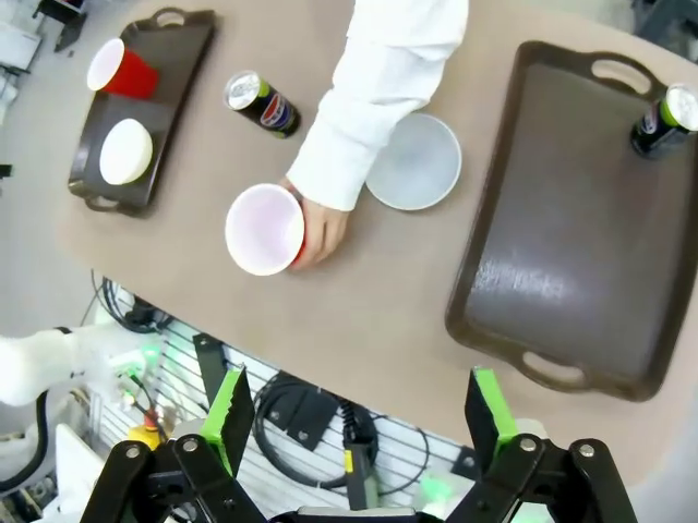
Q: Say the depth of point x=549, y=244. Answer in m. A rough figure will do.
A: Maybe 0.41 metres.
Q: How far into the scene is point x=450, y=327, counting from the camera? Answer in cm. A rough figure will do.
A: About 43 centimetres.
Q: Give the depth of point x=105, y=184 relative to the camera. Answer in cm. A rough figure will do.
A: It's roughly 65 centimetres from the lens.
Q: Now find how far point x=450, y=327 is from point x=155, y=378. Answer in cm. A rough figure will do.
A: roughly 66 centimetres
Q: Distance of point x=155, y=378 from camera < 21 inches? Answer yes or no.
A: No.
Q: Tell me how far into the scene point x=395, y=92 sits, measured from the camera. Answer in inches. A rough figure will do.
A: Around 14 inches.
